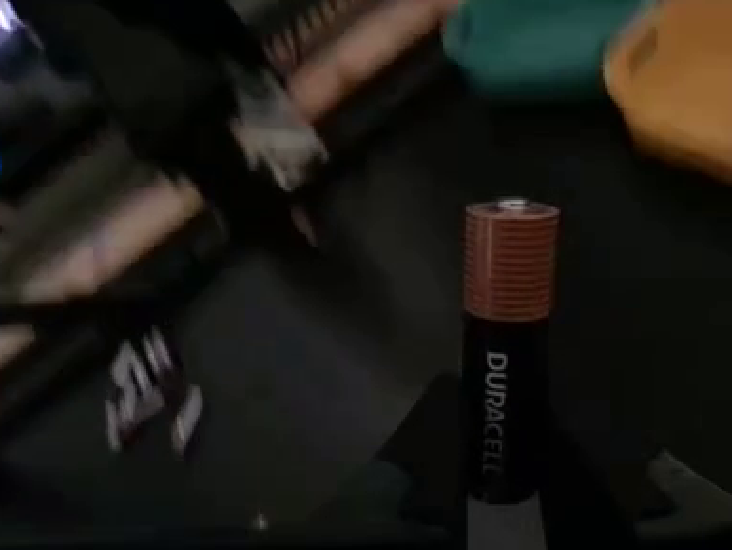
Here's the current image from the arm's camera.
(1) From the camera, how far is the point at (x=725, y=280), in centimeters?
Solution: 33.0 centimeters
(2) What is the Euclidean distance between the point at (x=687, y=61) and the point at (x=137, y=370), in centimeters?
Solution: 48.2 centimeters
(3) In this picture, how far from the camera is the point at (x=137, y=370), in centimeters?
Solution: 53.1 centimeters
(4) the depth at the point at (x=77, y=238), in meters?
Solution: 0.749 meters
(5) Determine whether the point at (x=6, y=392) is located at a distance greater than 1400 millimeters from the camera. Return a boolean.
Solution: false
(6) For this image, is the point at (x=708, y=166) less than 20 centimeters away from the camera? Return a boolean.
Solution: false
